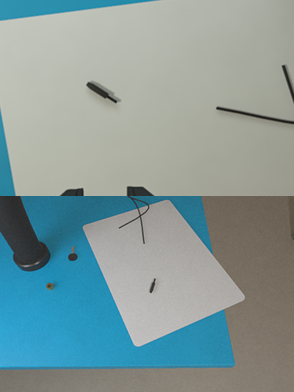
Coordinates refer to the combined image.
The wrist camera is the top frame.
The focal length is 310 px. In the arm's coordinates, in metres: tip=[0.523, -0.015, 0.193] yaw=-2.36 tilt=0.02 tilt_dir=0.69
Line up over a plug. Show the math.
Plug: at (99, 91)
Spot straight below the gripper: (107, 93)
Gap right in the image ~ -0.009 m
Gap up in the image ~ 0.002 m
Image right, in the arm's axes = (cos(yaw), sin(yaw)) = (cos(-2.36), sin(-2.36)) = (-0.710, -0.704)
Image up, in the arm's axes = (-sin(yaw), cos(yaw)) = (0.704, -0.710)
Move = gap right * image right + gap up * image up = -0.009 * (-0.710, -0.704) + 0.002 * (0.704, -0.710) = (0.008, 0.005) m
Goal = tip + move = (0.523, -0.015) + (0.008, 0.005) = (0.531, -0.010) m
Length of the move = sqrt(0.008**2 + 0.005**2) = 0.009 m
Lined up before moving (within 0.02 m)? 0.009 < 0.02, so yes
